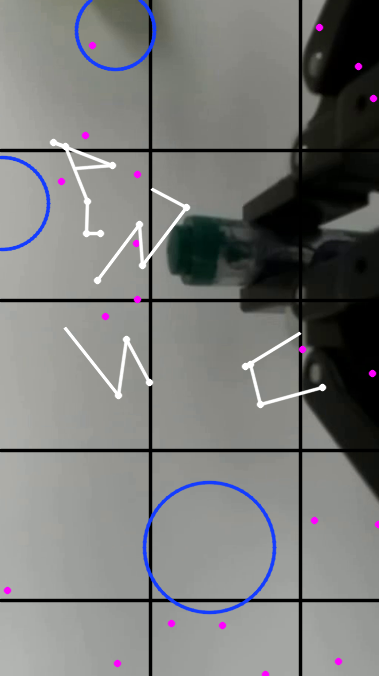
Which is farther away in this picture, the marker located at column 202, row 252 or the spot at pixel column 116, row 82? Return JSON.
{"answer": "spot at pixel column 116, row 82"}
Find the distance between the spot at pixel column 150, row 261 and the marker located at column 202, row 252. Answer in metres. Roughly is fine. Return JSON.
{"answer_m": 0.11}
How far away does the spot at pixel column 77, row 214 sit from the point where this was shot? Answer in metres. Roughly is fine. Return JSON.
{"answer_m": 0.25}
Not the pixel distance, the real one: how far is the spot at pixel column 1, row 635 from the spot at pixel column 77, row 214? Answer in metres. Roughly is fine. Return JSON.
{"answer_m": 0.19}
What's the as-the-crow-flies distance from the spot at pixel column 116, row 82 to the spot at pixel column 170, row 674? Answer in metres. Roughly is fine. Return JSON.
{"answer_m": 0.27}
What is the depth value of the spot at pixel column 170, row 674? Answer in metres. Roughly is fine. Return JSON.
{"answer_m": 0.25}
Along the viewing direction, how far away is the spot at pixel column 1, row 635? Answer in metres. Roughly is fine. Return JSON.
{"answer_m": 0.23}
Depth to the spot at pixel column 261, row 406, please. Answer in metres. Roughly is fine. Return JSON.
{"answer_m": 0.27}
